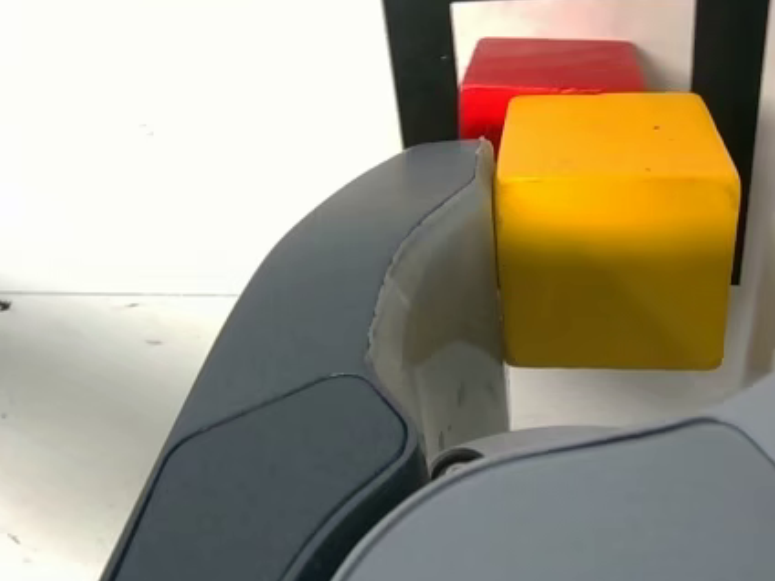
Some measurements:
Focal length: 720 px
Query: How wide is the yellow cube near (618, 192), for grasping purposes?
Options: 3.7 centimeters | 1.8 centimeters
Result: 3.7 centimeters
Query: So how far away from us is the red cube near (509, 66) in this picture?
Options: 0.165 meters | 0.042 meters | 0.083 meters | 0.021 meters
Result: 0.165 meters
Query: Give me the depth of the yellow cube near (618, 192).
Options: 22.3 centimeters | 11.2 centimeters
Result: 11.2 centimeters
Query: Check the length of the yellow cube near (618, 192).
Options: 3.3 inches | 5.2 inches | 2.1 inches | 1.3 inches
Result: 2.1 inches
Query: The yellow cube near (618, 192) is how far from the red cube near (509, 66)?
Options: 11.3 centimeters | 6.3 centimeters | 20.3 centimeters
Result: 6.3 centimeters
